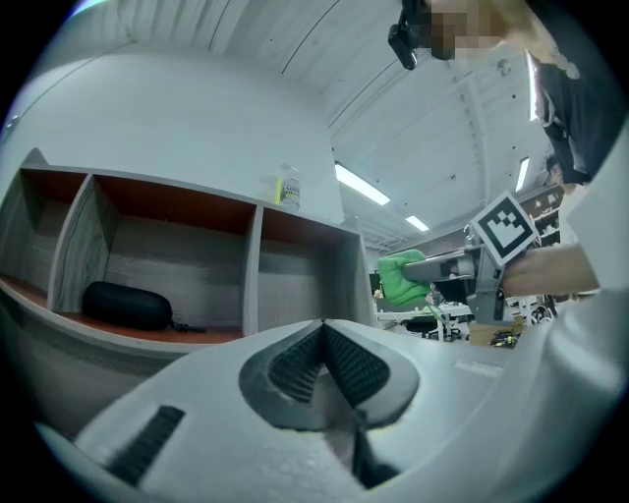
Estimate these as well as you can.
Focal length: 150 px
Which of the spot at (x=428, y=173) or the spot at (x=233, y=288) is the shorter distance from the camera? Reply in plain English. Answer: Measured from the camera, the closer of the spot at (x=428, y=173) and the spot at (x=233, y=288) is the spot at (x=233, y=288).
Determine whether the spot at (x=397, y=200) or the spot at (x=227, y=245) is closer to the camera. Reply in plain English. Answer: Comparing the spot at (x=397, y=200) and the spot at (x=227, y=245), the smaller distance from the camera belongs to the spot at (x=227, y=245).
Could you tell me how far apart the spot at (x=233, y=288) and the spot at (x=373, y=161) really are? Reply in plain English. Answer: The distance separating the spot at (x=233, y=288) and the spot at (x=373, y=161) is roughly 2373 millimeters.
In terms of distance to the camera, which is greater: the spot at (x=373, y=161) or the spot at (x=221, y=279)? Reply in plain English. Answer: Of the spot at (x=373, y=161) and the spot at (x=221, y=279), the camera is farther from the spot at (x=373, y=161).
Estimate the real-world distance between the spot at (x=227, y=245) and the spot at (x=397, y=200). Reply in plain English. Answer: Measured point to point, the spot at (x=227, y=245) and the spot at (x=397, y=200) are 3298 millimeters apart.
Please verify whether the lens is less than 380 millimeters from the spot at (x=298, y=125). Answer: nope
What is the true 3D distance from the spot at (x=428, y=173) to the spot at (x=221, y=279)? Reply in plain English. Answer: The spot at (x=428, y=173) and the spot at (x=221, y=279) are 3112 millimeters apart.
